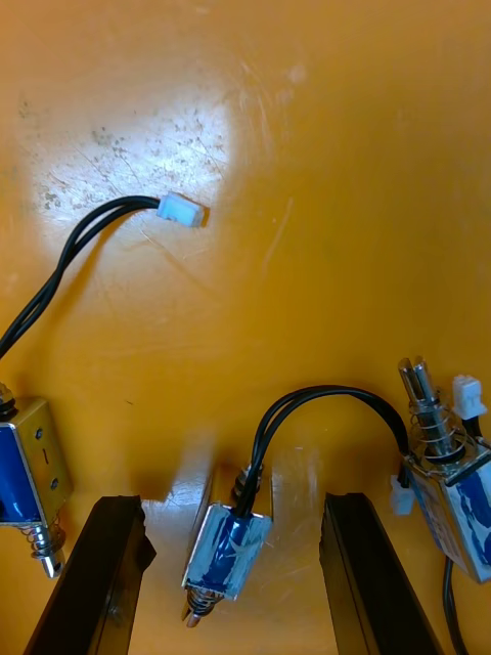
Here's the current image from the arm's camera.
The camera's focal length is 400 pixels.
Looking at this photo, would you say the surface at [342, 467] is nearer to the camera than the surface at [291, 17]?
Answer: no
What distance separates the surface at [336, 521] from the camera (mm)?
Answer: 89 mm
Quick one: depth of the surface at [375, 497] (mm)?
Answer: 106 mm
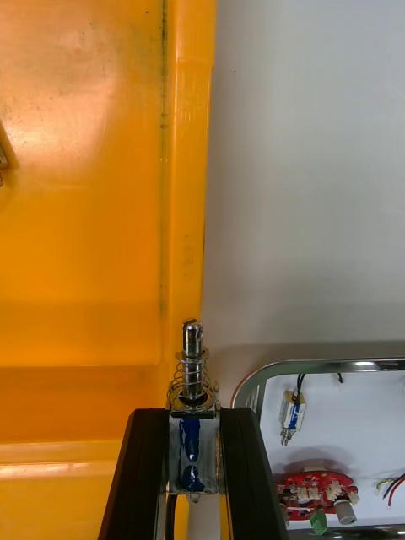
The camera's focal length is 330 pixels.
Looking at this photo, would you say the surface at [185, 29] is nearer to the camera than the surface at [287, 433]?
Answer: yes
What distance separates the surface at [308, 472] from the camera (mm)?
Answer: 294 mm
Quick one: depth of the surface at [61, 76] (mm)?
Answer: 188 mm
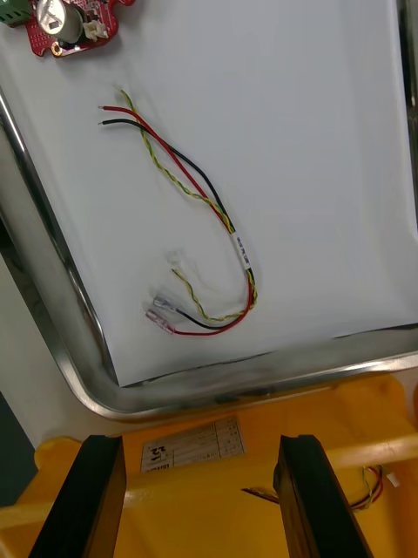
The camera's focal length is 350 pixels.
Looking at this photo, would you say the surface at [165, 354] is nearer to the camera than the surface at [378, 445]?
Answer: no
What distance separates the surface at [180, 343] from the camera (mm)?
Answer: 237 mm
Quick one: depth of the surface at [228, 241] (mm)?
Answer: 212 mm
